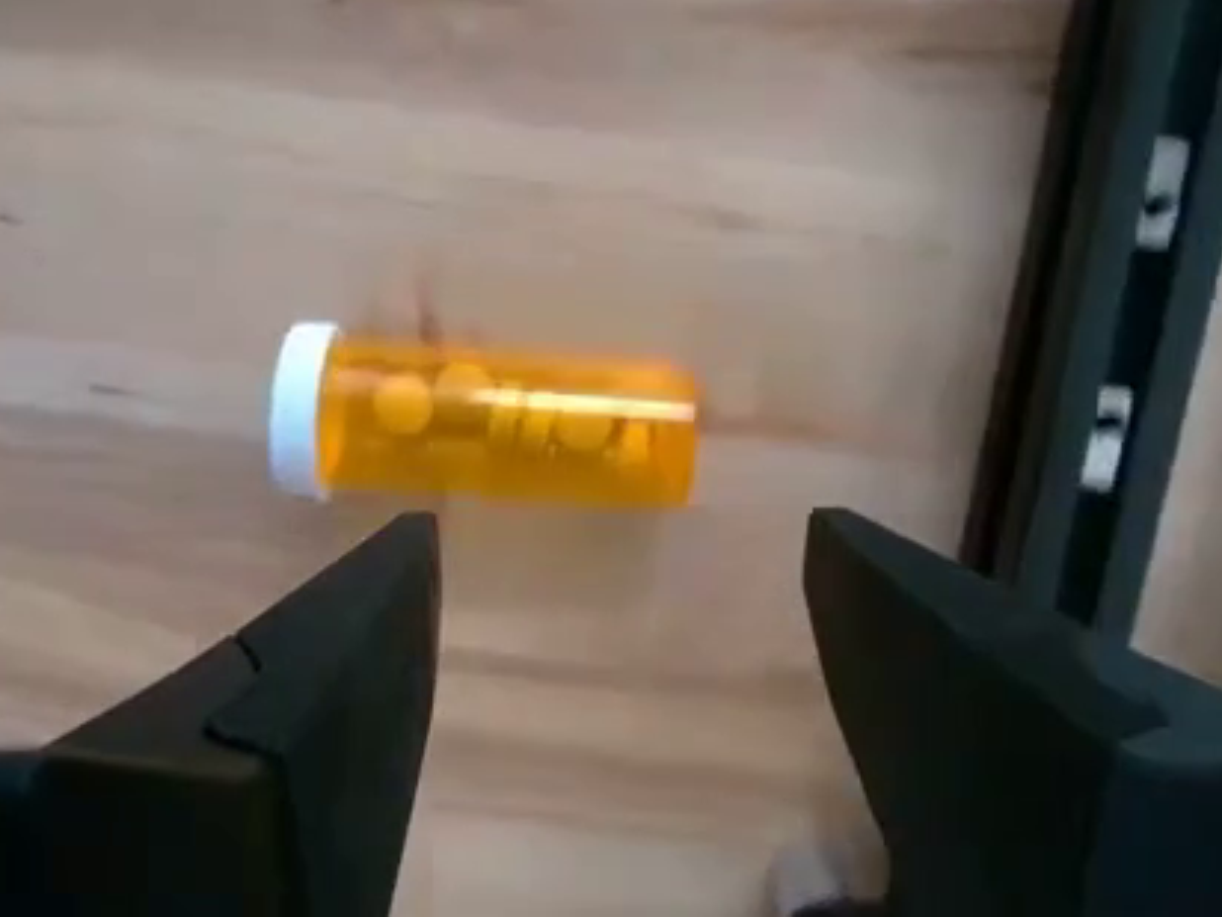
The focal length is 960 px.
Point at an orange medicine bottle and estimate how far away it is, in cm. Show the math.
Position in the image: (398, 413)
Edges: (271, 409), (695, 420)
Size in pixels = √((695 - 271)² + (420 - 409)²) = 424 px
True size ≈ 6.5 cm
Distance from the camera = focal length · true size / size in pixels = 960 · 6.5 / 424 = 14.7 cm
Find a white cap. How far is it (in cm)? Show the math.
Position in the image: (306, 339)
Edges: (295, 493), (308, 321)
Size in pixels = √((308 - 295)² + (493 - 321)²) = 172 px
True size ≈ 2.6 cm
Distance from the camera = focal length · true size / size in pixels = 960 · 2.6 / 172 = 14.5 cm
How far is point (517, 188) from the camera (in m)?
0.160
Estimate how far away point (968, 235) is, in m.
0.158
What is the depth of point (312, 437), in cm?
14.0
